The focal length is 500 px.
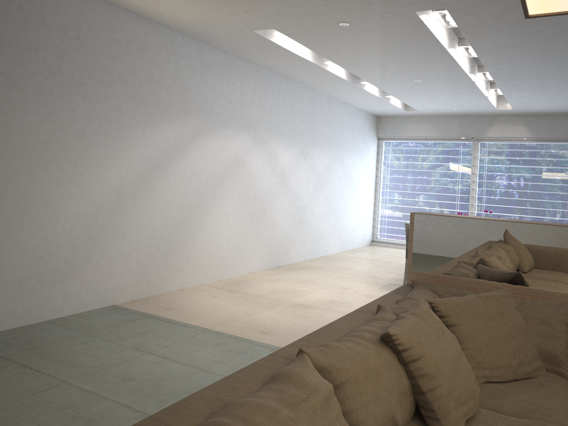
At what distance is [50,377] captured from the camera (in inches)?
109

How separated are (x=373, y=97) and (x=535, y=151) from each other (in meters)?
3.12

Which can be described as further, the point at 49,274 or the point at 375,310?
the point at 49,274

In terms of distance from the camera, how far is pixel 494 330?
209 cm

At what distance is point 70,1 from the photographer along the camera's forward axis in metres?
3.63

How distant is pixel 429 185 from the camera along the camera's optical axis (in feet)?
30.5

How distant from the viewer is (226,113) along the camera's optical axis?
17.7ft

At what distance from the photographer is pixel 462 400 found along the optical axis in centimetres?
163

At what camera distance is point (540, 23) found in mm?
3819

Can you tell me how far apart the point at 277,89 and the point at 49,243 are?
3.55 meters

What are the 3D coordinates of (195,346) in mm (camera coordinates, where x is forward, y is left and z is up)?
(3414, 595, -888)

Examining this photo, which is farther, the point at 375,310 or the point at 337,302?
the point at 337,302

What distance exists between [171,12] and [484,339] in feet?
11.3

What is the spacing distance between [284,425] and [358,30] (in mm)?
3830

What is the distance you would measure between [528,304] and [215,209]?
3630 mm

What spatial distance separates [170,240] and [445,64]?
3427 millimetres

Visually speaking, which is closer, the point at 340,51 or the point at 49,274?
the point at 49,274

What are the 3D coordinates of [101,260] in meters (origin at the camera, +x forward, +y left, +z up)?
(4.14, 1.51, -0.39)

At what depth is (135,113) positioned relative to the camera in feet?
14.1

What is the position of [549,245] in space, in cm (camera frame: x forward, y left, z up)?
(246, -130, -16)

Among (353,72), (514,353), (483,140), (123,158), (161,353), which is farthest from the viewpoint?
(483,140)

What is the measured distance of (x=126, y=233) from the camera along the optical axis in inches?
171

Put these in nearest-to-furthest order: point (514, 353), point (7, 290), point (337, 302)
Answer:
1. point (514, 353)
2. point (7, 290)
3. point (337, 302)
